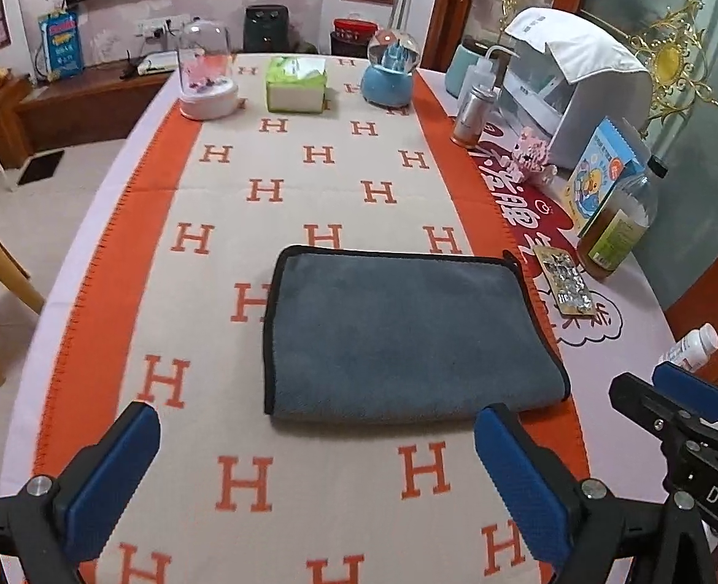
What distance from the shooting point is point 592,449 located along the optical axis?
32.5 centimetres

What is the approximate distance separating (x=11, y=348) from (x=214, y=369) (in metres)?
1.271

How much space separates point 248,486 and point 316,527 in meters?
0.062

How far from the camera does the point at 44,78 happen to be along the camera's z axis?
4.630 ft

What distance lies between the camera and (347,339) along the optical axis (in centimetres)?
33.6

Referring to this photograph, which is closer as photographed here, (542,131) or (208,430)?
(208,430)

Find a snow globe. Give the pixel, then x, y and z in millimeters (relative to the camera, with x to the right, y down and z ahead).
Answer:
(391, 68), at (71, -412, 612)

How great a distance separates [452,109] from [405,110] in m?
0.127

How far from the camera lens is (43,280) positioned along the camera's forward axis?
3.636 feet

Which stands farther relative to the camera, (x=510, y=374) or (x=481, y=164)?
(x=481, y=164)

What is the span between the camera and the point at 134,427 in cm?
8.5

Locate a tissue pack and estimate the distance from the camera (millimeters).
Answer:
(296, 83), 555 millimeters

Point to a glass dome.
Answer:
(208, 74)

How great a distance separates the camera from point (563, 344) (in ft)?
1.317

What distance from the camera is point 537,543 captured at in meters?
0.068

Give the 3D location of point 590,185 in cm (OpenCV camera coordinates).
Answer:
(38.0, -17.2, 51.4)

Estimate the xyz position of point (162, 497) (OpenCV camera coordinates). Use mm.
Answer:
(-150, 163, 236)

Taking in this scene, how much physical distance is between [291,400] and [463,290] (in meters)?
0.227

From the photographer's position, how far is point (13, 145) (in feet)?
4.405

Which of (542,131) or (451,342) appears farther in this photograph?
(542,131)

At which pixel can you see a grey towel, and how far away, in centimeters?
(402, 332), 35.5 centimeters
